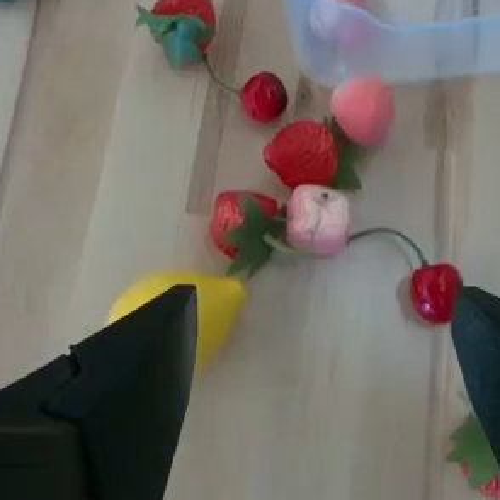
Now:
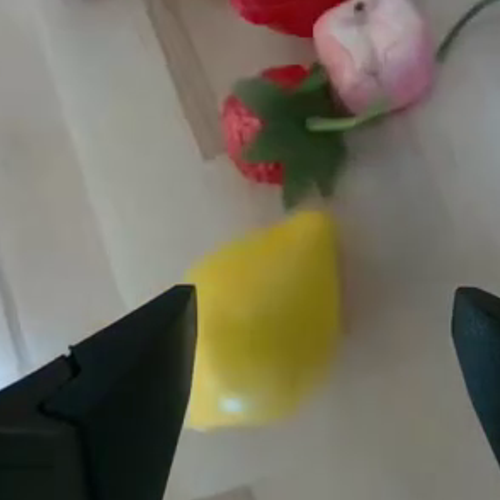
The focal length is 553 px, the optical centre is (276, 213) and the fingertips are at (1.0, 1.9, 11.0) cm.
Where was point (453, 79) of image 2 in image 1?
[347, 256]
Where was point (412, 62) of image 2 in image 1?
[333, 239]
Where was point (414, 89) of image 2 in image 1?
[326, 251]
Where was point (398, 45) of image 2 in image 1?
[332, 227]
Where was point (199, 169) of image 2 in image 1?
[179, 215]
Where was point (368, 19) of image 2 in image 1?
[325, 204]
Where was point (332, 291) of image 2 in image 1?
[223, 332]
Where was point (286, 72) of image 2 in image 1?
[269, 202]
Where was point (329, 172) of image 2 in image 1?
[257, 265]
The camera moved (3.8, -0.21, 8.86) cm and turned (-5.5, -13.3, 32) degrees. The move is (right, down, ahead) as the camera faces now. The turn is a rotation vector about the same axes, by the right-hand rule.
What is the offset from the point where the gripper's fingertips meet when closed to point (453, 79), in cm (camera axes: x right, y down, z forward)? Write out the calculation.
Match in image 1: (347, 256)
Lens distortion: small
With the camera's turn undone = (347, 256) rotated by (5.5, 13.3, -32) degrees = (475, 123)
Shift in y = 123 - 79 = 44 px
Pixels from centre = 123 - 213 = -90 px
Depth = (focal length * move down - pixels from centre * move ahead) / shift = (553 * (-0.21) - (-90) * 8.86) / 44 = (-116.13 - (-797.4)) / 44 = 681.27 / 44 = 15.5 cm
Right of the camera = (x - centre x) * depth / focal length = (453 - 276) * 15.5 / 553 = 5.0 cm
Down from the camera = (y - centre y) * depth / focal length = (79 - 213) * 15.5 / 553 = -3.8 cm
From the fingertips = (right, down, depth) - fingertips = (5.0, -3.8, 15.5) - (1.0, 1.9, 11.0) = (4.0, -5.7, 4.5) cm
Between the fingers? no
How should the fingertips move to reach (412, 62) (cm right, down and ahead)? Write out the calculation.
Match in image 1: (333, 239)
Lens distortion: small
With the camera's turn undone = (333, 239) rotated by (5.5, 13.3, -32) degrees = (453, 116)
Shift in y = 116 - 62 = 54 px
Pixels from centre = 116 - 213 = -97 px
Depth = (focal length * move down - pixels from centre * move ahead) / shift = (553 * (-0.21) - (-97) * 8.86) / 54 = (-116.13 - (-859.42)) / 54 = 743.29 / 54 = 13.8 cm
Right of the camera = (x - centre x) * depth / focal length = (412 - 276) * 13.8 / 553 = 3.4 cm
Down from the camera = (y - centre y) * depth / focal length = (62 - 213) * 13.8 / 553 = -3.8 cm
From the fingertips = (right, down, depth) - fingertips = (3.4, -3.8, 13.8) - (1.0, 1.9, 11.0) = (2.4, -5.7, 2.8) cm
Between the fingers? no
